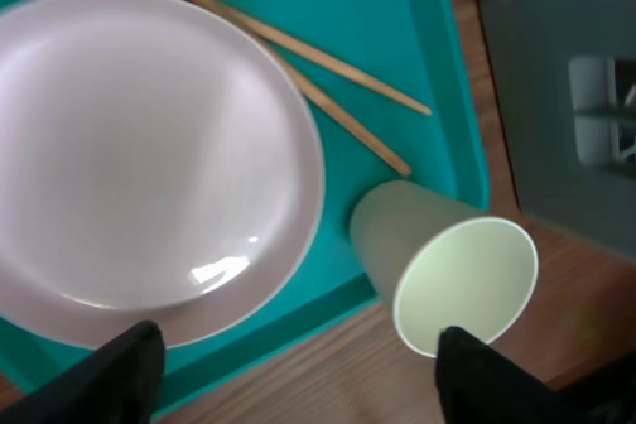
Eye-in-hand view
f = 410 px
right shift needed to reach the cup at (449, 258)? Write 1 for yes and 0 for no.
1
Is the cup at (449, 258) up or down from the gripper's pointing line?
down
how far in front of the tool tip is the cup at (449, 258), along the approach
110 mm
